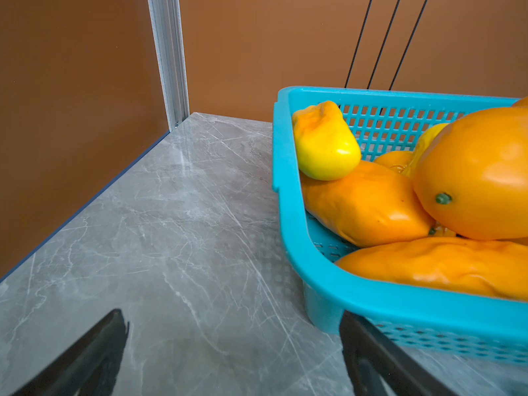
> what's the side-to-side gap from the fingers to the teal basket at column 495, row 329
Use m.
right by 0.087
